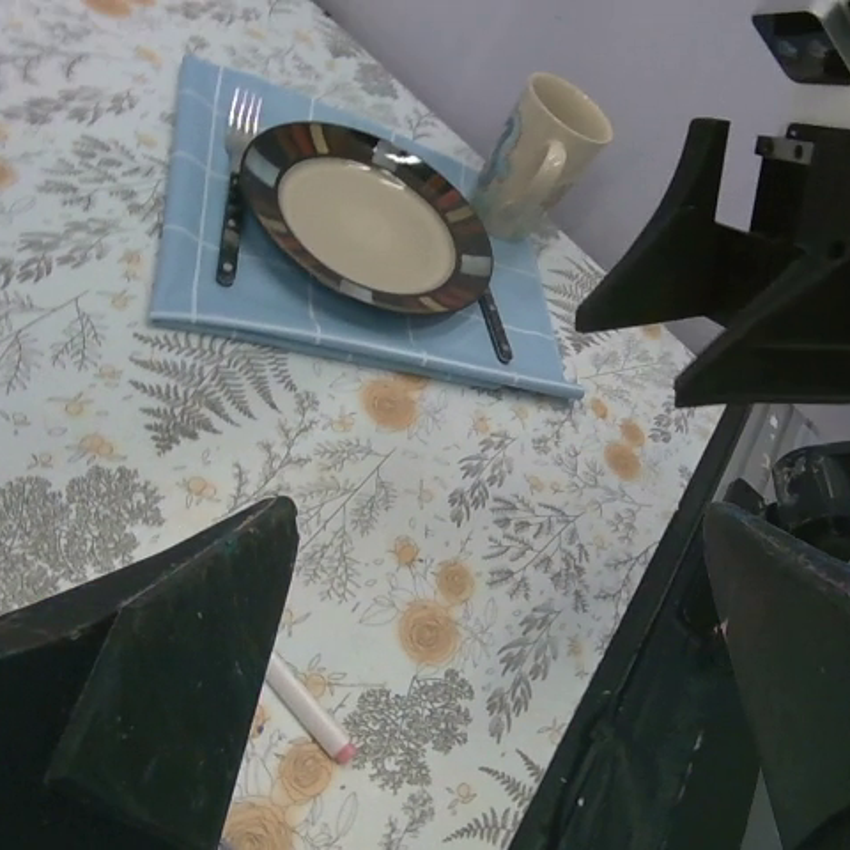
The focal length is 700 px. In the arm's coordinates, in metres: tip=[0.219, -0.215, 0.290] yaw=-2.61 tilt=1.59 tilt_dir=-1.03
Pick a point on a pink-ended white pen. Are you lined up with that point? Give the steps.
Pink-ended white pen: pixel (319, 725)
Spot straight below the gripper: (219, 794)
Gap right in the picture ≈ 0.039 m
Gap up in the picture ≈ 0.037 m
Picture right, in the arm's axes = (cos(yaw), sin(yaw)) = (cos(-2.61), sin(-2.61)) = (-0.862, -0.507)
Picture up, in the arm's axes = (-sin(yaw), cos(yaw)) = (0.507, -0.862)
Move = gap right × picture right + gap up × picture up = 0.039 × (-0.862, -0.507) + 0.037 × (0.507, -0.862) = (-0.015, -0.052) m
New position = tip + move = (0.219, -0.215) + (-0.015, -0.052) = (0.204, -0.267) m
Distance to move = √((-0.015)² + (-0.052)²) = 0.054 m
Lined up (within 0.02 m)? 0.054 ≥ 0.02, so no
